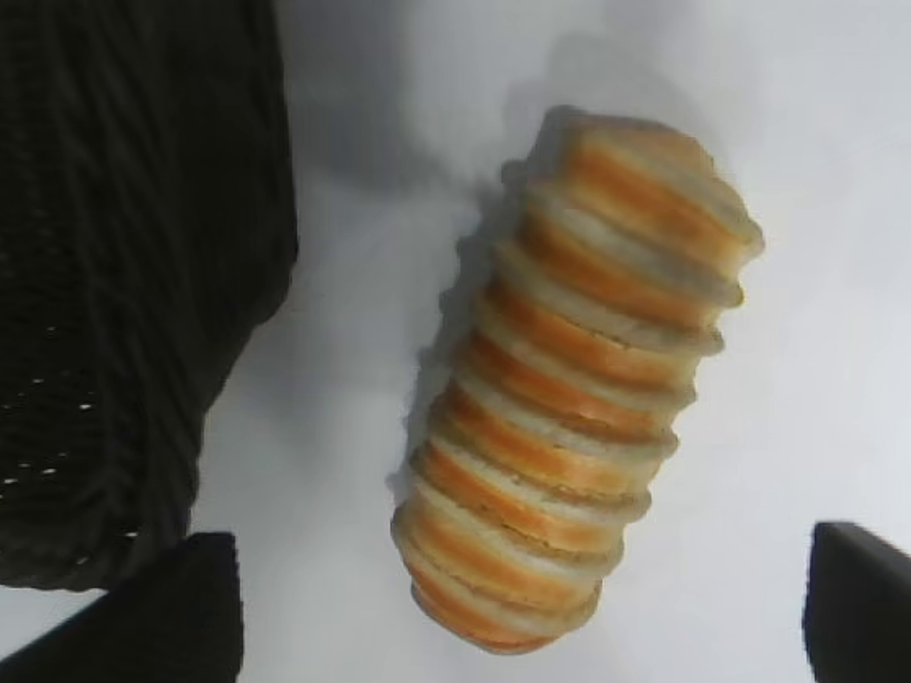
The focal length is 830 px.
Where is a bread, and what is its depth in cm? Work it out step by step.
Pixel: (539, 458)
Edge pixels: (454, 630), (684, 135)
Size in pixels = √((684 − 454)² + (630 − 135)²) = 546 px
Actual size ≈ 15.5 cm
Depth = focal length × actual size ÷ size in pixels = 830 × 15.5 ÷ 546 = 23.6 cm
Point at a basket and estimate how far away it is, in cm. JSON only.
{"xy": [136, 191], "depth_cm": 15.0}
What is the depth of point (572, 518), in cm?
22.6
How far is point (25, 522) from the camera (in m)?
0.184
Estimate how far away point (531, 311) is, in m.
0.222
